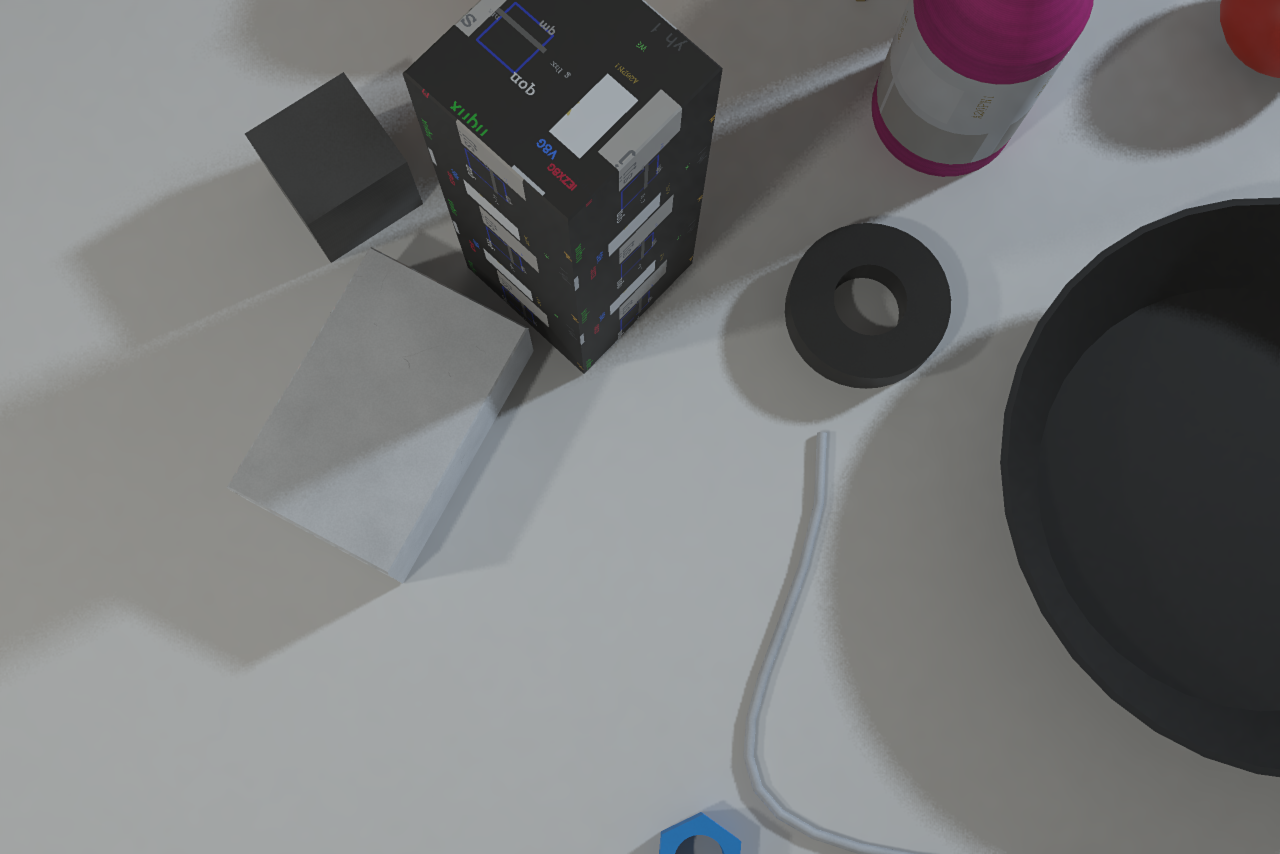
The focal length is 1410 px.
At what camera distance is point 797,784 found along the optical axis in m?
0.587

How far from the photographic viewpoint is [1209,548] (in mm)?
605

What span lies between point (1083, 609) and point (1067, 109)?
230mm

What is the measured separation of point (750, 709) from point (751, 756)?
1.9 centimetres

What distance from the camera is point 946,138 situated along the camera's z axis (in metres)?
0.603

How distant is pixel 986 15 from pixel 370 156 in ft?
0.832

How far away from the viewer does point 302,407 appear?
57.7 centimetres

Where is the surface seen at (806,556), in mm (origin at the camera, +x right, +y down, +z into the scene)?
(71, 55, 602)

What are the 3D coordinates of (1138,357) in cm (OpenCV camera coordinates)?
(22.1, -3.1, 62.2)

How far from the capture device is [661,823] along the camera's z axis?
0.583 metres

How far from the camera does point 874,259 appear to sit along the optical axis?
2.014 feet

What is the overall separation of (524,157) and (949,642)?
0.961ft

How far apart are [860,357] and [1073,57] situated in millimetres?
185

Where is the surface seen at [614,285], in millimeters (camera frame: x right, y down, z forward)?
(-10, -55, 542)

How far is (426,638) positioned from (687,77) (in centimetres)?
27.4

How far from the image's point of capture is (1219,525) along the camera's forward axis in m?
0.607

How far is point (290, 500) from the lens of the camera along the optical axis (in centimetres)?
56.9

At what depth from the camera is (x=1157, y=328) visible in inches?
24.60
